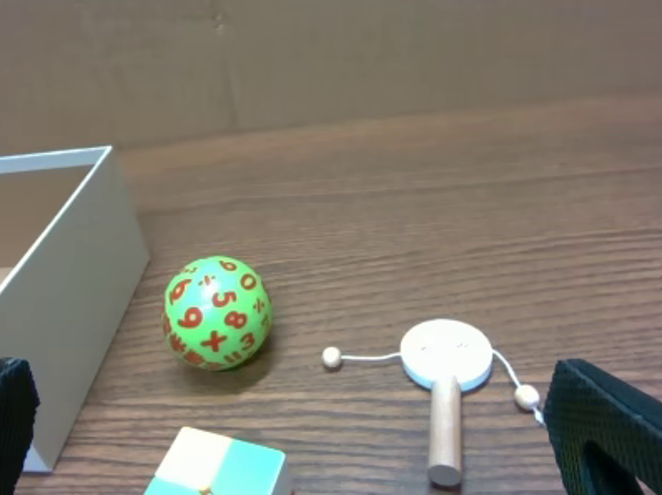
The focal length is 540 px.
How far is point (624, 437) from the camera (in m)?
0.073
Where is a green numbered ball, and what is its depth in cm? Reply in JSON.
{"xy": [215, 306], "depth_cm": 29.6}
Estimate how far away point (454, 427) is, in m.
0.260
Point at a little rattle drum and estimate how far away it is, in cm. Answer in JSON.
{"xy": [444, 352], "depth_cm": 30.4}
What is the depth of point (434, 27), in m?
0.561
